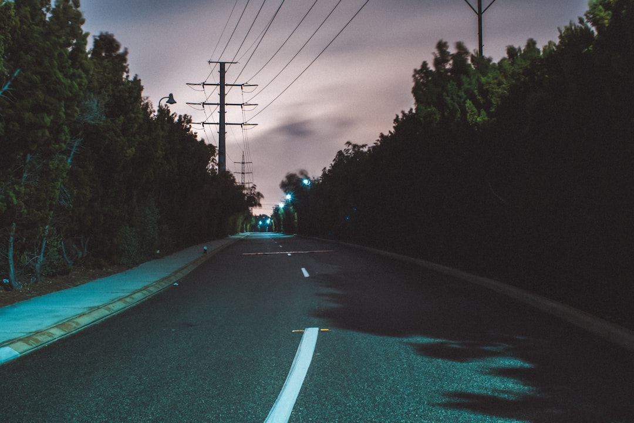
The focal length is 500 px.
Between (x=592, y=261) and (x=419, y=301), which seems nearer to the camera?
(x=592, y=261)

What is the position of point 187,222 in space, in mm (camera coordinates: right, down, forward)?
(-8261, 731, 31891)

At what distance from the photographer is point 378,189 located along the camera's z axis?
24.1 metres

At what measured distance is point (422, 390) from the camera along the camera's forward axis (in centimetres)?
461

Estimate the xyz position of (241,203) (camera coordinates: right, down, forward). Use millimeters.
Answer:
(-8434, -886, 55875)

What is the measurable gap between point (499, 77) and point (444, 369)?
973 centimetres

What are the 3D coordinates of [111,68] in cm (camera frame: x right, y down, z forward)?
(-615, -428, 1497)

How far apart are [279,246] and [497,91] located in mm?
22485

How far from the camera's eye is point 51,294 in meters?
10.1

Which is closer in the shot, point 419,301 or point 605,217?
point 605,217

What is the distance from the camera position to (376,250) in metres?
25.1

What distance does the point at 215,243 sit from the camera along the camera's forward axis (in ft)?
125

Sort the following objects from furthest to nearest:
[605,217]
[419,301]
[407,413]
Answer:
1. [419,301]
2. [605,217]
3. [407,413]

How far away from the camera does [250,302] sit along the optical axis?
9758mm

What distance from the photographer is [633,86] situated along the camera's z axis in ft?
22.9

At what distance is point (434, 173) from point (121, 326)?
1112cm

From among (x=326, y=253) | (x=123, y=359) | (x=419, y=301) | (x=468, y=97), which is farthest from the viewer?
(x=326, y=253)

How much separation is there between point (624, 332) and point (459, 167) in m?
8.18

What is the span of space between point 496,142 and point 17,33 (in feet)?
33.1

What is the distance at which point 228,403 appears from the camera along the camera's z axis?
431 centimetres

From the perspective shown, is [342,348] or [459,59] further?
[459,59]

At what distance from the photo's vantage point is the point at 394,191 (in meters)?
20.8

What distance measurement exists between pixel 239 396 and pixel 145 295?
711 centimetres
